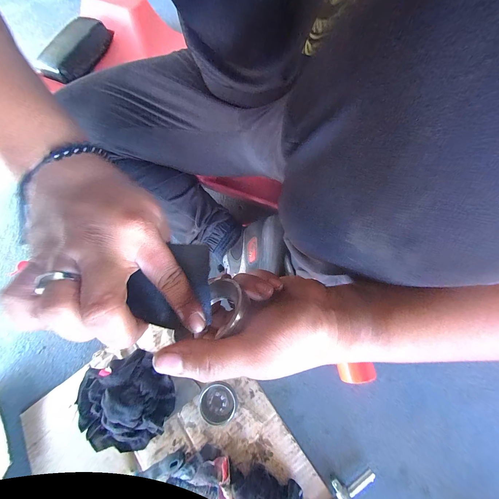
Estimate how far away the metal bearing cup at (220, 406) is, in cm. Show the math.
Endpoints: (218, 381), (218, 425)
Real size ≈ 8.7 cm
Size in pixels = 425 − 381 = 44 px
Focal length ≈ 230 px
Depth = focal length × real size / size in pixels = 230 × 8.7 / 44 = 45.5 cm
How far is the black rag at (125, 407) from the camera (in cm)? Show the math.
Endpoints: (135, 350), (134, 451)
Real size ≈ 20.2 cm
Size in pixels = √((135 − 134)² + (451 − 350)²) = 101 px
Depth = focal length × real size / size in pixels = 230 × 20.2 / 101 = 46.0 cm
